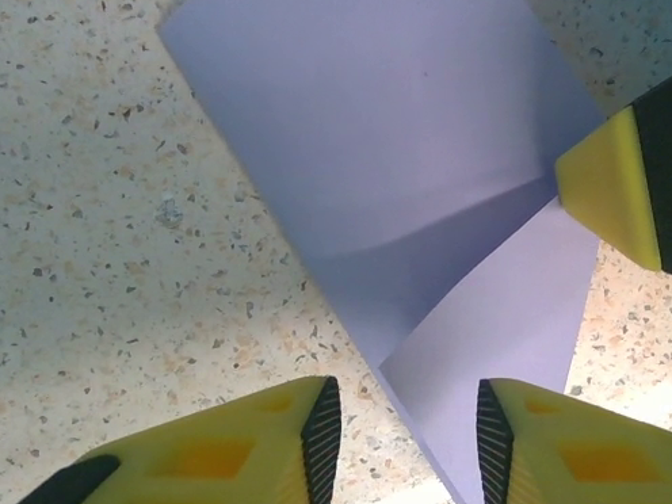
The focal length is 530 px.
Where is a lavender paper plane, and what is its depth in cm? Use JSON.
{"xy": [369, 60], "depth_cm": 16.4}
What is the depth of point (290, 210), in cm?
16.0
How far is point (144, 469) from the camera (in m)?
0.06
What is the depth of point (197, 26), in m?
0.16
